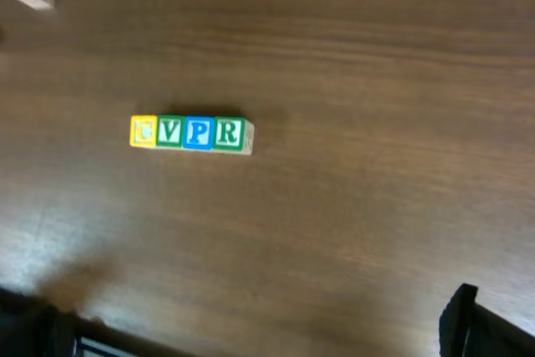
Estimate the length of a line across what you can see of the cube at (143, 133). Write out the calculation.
Physical size ≈ 3.1 cm
Opposite edges: (143, 115), (143, 146)
Apparent size = 146 - 115 = 31 px
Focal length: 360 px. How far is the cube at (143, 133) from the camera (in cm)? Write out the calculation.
Distance from the camera = focal length × physical size / apparent size = 360 × 3.1 / 31 = 36.0 cm
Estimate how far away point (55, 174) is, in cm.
43.2
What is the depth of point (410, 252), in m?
0.311
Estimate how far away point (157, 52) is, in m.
0.383
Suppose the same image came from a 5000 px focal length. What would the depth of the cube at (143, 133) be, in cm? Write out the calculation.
Distance from the camera = focal length × physical size / apparent size = 5000 × 3.1 / 31 = 500.0 cm
